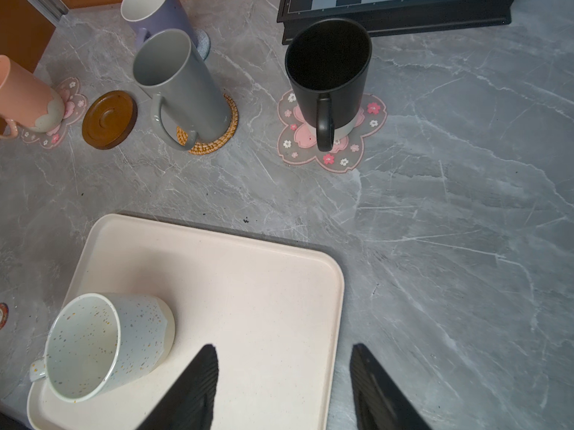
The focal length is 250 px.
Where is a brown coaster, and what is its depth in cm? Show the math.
Pixel: (110, 119)
Edges: (92, 146), (127, 93)
Span in the image = sqrt((127 - 92)^2 + (146 - 93)^2) = 64 px
Actual span ≈ 10.8 cm
Distance from the camera = focal length * actual span / span in the image = 250 * 10.8 / 64 = 42.2 cm
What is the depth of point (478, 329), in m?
0.249
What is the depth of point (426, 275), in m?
0.272
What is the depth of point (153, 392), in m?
0.303
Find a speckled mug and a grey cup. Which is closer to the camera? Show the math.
Speckled mug: at (132, 342), depth ≈ 24.5 cm
Grey cup: at (196, 103), depth ≈ 31.7 cm
Comparison: 24.5 < 31.7
Answer: speckled mug
